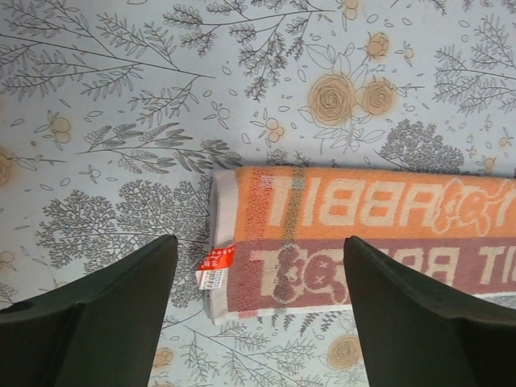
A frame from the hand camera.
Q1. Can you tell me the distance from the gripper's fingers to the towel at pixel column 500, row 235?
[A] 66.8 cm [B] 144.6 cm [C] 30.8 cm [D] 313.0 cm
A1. C

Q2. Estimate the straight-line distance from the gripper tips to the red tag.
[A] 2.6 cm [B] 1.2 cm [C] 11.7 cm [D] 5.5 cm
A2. C

